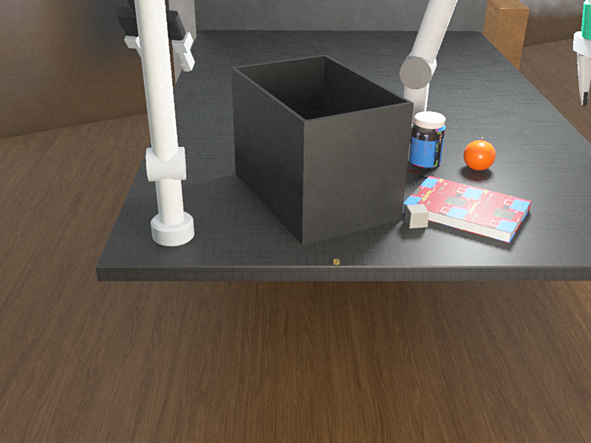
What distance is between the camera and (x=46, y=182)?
2.767 metres

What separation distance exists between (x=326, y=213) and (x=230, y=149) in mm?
420

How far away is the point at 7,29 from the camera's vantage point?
9.710 ft

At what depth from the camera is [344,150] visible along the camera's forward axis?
1068 mm

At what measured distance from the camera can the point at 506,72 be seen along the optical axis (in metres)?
1.945

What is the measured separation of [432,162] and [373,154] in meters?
0.311

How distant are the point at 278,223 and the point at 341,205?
0.423ft

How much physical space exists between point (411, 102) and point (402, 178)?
13.6 centimetres

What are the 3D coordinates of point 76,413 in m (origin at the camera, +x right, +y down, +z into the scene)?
(-0.548, 0.482, 1.671)

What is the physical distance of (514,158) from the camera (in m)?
1.429

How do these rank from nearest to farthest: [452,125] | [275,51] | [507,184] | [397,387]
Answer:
1. [507,184]
2. [452,125]
3. [397,387]
4. [275,51]

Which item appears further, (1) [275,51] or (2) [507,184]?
(1) [275,51]

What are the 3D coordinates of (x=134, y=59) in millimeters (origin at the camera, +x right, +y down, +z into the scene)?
(-795, -802, 3302)

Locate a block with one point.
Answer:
(417, 215)

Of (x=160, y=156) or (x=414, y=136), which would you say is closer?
(x=160, y=156)

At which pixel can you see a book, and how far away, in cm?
(470,208), 119.3 cm

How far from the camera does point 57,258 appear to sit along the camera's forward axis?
2.279 metres

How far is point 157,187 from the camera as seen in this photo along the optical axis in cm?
107.6

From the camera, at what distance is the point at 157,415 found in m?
1.669
